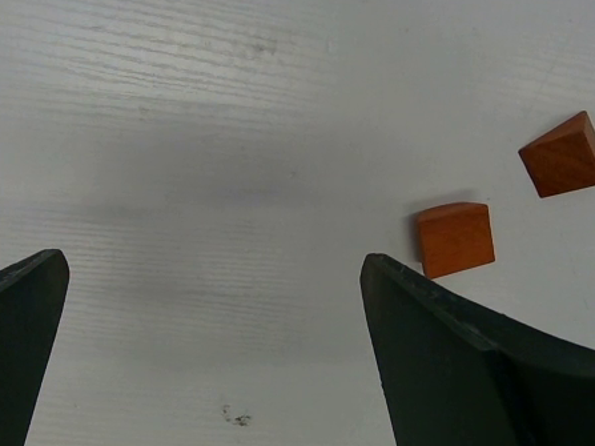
[request] What side-to-side motion aligns the claw with the darker reddish-brown block at [565, 161] (mm)? Answer in JSON. Count right as positive.
[reply] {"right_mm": 167}
[request] How far must the end effector move forward until its tips are level with the darker reddish-brown block at [565, 161] (mm)? Answer in JSON.
[reply] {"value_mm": 94}
